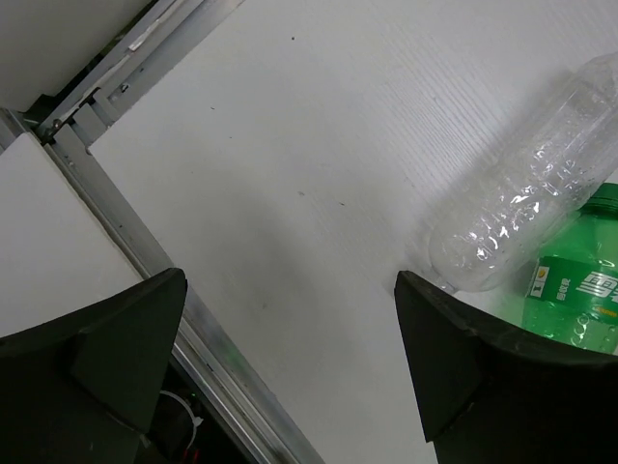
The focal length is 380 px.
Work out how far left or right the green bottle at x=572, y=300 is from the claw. 18.3 centimetres right, more or less.
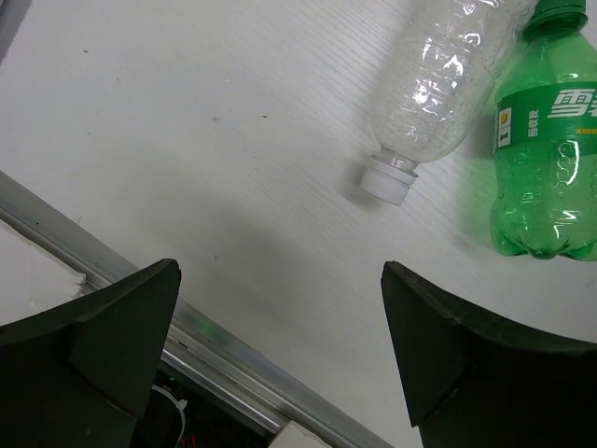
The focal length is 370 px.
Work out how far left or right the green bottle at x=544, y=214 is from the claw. 15.1 centimetres right, more or less.
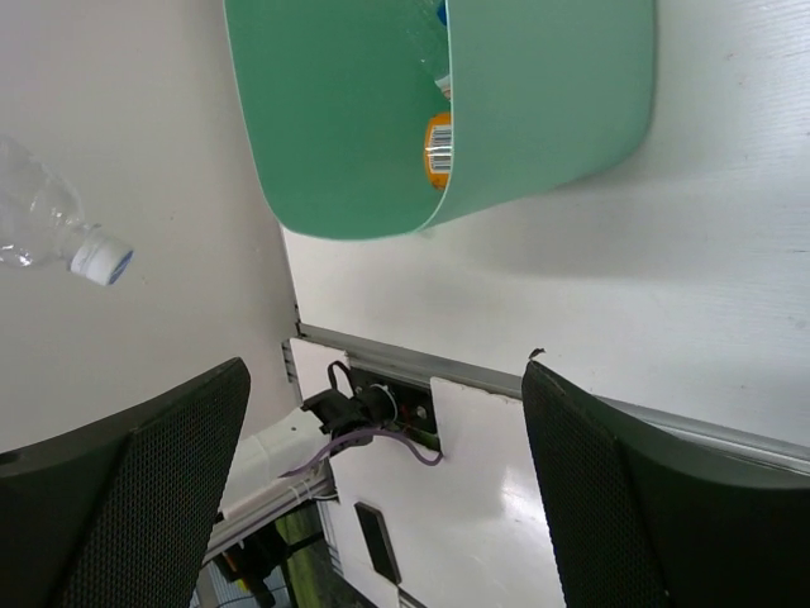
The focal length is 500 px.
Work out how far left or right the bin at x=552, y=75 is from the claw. 8.9 centimetres right, more or less.
